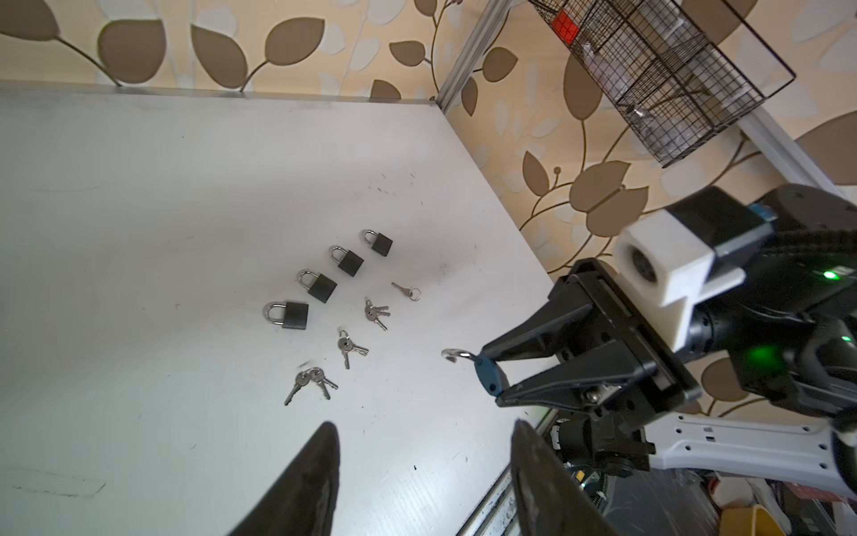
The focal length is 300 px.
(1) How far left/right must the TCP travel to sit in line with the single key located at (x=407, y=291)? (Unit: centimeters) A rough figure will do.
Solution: left 3 cm
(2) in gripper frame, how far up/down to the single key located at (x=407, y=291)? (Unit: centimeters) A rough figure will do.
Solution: down 17 cm
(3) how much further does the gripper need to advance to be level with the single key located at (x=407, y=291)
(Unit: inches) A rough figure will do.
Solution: around 15 in
